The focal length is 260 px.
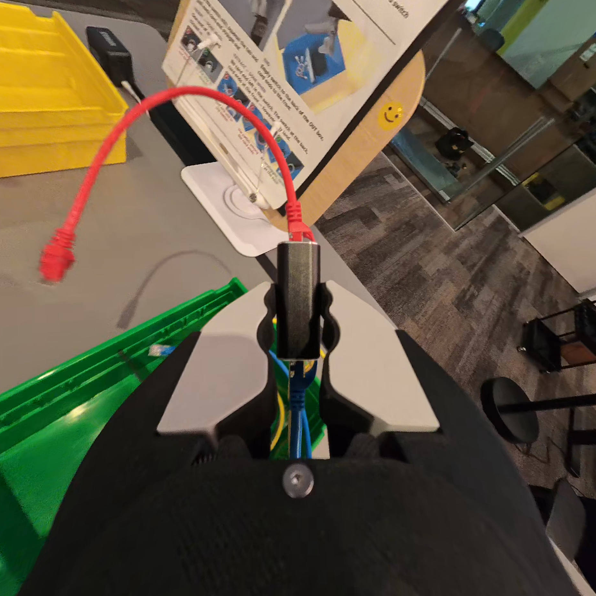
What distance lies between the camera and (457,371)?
159.1 cm

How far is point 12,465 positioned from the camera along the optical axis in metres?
0.255

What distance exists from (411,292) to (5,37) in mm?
1861

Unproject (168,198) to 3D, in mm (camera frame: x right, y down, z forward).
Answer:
(-229, -176, 463)

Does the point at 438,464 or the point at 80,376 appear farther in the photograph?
the point at 80,376

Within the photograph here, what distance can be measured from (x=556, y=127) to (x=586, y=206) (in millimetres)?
1719

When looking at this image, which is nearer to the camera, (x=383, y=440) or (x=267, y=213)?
(x=383, y=440)

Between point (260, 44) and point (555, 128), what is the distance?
5.157 m

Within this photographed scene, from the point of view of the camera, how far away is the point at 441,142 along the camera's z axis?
10.609ft

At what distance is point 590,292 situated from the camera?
2.864m

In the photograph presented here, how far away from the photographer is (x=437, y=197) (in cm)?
261.5

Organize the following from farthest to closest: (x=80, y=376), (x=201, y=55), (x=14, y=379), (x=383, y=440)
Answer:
(x=201, y=55) → (x=14, y=379) → (x=80, y=376) → (x=383, y=440)

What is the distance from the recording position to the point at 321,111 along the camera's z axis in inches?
11.58

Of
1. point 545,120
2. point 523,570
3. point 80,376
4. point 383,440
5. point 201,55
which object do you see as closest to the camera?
point 523,570

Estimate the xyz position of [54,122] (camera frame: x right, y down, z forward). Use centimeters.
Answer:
(-31.8, -22.9, 34.5)

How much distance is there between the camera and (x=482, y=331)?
1.880m

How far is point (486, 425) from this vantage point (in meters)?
0.063

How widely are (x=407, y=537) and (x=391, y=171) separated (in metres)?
2.876

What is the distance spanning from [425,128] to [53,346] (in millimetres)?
4333

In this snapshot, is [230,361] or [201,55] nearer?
[230,361]

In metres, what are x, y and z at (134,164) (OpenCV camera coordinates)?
(-0.290, -0.236, 0.465)

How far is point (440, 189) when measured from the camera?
2623mm

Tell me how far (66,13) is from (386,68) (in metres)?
0.757
